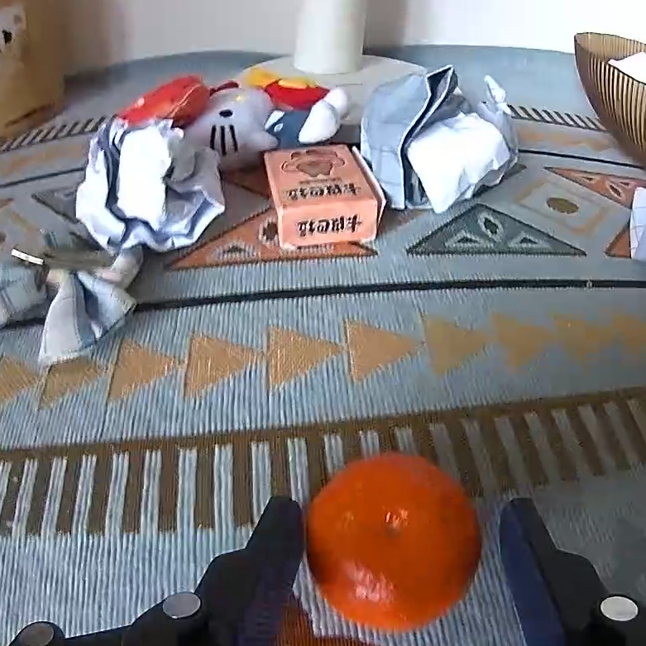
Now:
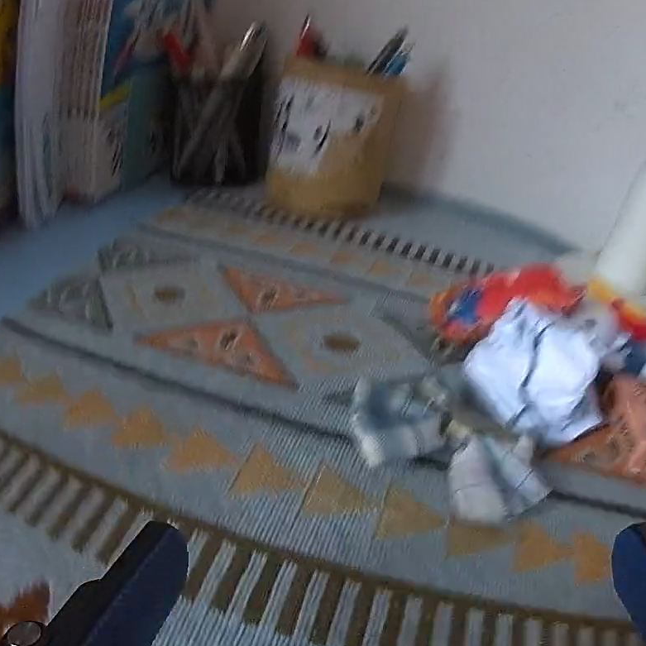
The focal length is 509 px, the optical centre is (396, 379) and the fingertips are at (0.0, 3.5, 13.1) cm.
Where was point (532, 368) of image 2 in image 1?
[113, 181]
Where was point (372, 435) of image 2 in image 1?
out of view
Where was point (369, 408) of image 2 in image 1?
out of view
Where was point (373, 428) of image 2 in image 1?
out of view
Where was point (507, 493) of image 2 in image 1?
[88, 321]
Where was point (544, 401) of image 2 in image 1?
[140, 210]
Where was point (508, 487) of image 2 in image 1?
[93, 315]
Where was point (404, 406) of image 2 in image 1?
[6, 276]
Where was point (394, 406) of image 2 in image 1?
out of view
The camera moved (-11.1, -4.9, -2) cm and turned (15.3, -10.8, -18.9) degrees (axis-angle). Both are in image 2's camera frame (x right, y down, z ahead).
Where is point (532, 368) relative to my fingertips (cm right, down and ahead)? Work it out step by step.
Match in image 1: (113, 181)
Lens distortion: too large to triangulate
Depth by eye ≈ 21.5 cm
Right of the camera ≈ 5.9 cm
Down from the camera ≈ -0.5 cm
From the fingertips = (right, down, depth) − fingertips = (5.9, -0.5, 21.5) − (0.0, 3.5, 13.1) = (5.9, -4.0, 8.4) cm
If I closed now, would that point be between the fingertips? no
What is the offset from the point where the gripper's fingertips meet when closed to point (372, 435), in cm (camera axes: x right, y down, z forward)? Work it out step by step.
Match in image 1: out of view, so can't triangulate
Depth by eye ≈ 18.6 cm
Right of the camera = (x − centre x) × depth / focal length = (372 − 396) × 18.6 / 509 = -0.9 cm
Down from the camera = (y − centre y) × depth / focal length = (435 − 379) × 18.6 / 509 = 2.0 cm
From the fingertips = (right, down, depth) − fingertips = (-0.9, 2.0, 18.6) − (0.0, 3.5, 13.1) = (-0.9, -1.5, 5.5) cm
If I closed now, would that point be between the fingertips? no
